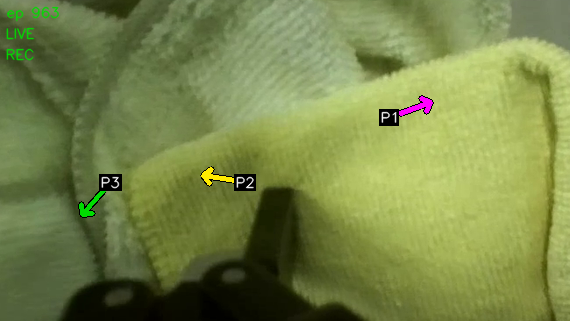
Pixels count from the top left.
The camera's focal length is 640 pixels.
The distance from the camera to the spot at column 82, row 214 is 6.6 inches.
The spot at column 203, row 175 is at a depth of 6.3 inches.
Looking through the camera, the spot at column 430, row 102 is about 5.7 inches away.
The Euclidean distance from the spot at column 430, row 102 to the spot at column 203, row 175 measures 2.3 inches.
